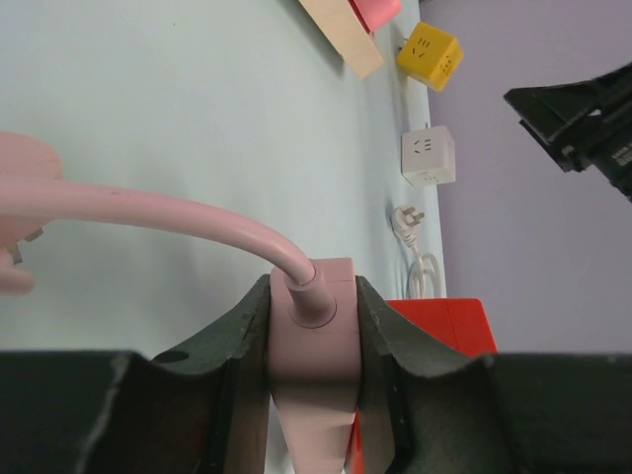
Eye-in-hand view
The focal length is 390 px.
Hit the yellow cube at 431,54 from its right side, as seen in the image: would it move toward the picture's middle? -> Yes
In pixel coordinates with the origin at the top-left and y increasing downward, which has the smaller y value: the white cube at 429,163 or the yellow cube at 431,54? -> The yellow cube
